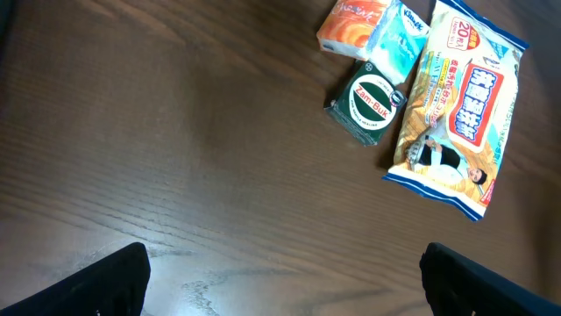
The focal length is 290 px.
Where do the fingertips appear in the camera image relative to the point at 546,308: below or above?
Above.
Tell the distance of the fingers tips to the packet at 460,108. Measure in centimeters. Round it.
About 29 cm.
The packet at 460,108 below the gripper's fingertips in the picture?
No.
